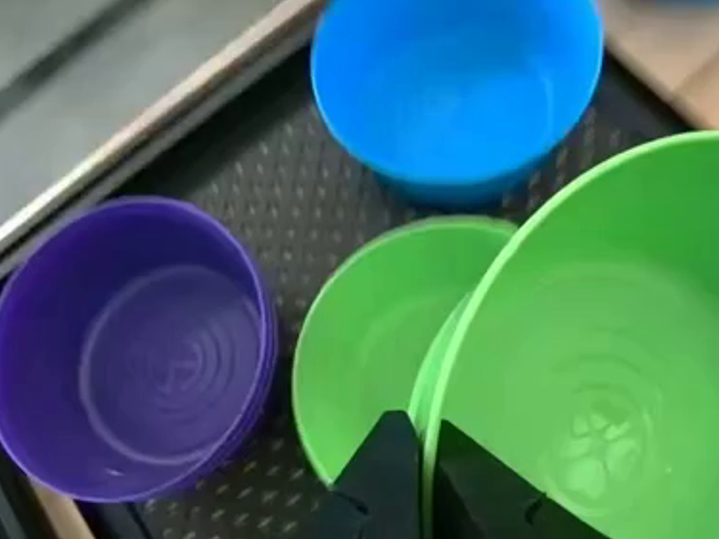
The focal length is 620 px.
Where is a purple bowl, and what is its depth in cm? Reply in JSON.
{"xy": [131, 346], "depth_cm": 28.6}
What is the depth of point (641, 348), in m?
0.147
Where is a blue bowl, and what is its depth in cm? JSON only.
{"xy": [455, 64], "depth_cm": 30.2}
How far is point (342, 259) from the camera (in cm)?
29.4
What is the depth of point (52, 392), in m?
0.266
